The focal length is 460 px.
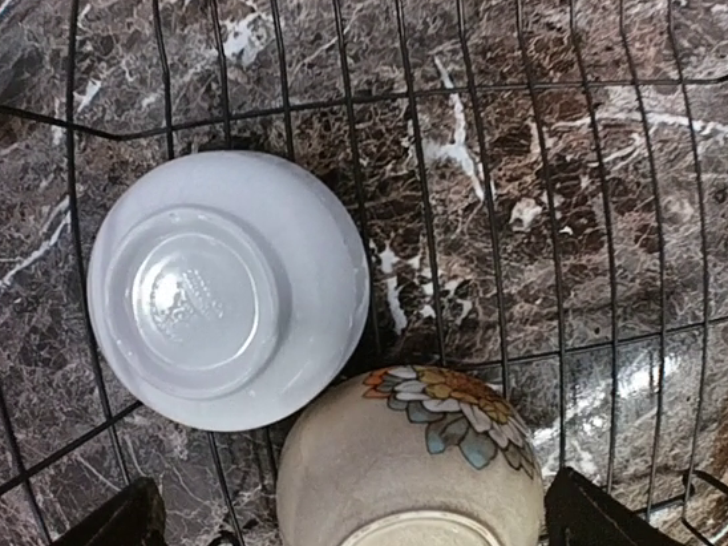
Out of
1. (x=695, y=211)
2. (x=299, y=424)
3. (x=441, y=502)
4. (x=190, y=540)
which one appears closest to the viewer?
(x=441, y=502)

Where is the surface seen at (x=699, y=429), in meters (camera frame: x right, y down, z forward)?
(0.193, 0.090, 0.203)

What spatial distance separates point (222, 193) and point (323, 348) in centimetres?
5.8

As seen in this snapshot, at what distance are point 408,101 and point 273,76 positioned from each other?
0.07 m

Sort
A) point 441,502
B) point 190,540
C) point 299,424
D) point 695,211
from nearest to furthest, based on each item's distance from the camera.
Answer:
point 441,502, point 299,424, point 695,211, point 190,540

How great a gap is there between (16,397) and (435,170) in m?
0.28

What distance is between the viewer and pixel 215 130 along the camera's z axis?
20.3 cm

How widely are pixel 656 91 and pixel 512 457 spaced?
0.633 ft

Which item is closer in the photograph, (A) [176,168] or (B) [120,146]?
(A) [176,168]

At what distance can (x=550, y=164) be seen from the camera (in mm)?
197

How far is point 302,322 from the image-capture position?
13.5 cm

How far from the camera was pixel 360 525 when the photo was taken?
0.413 ft

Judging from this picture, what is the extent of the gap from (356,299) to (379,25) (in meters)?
0.13

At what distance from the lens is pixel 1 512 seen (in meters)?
0.23

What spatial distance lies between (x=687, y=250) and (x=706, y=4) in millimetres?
150

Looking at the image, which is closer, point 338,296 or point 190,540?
point 338,296

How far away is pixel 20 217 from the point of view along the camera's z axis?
212 mm

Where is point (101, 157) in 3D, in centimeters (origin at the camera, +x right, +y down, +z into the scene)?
(-13.7, -6.0, 20.7)

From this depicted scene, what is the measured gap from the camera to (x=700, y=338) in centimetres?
19.9

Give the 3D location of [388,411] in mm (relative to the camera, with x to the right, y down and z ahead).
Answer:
(9, 47, 151)

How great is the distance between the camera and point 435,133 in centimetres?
19.9

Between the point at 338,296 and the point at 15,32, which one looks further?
the point at 15,32

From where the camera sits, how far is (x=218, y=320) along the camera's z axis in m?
0.13
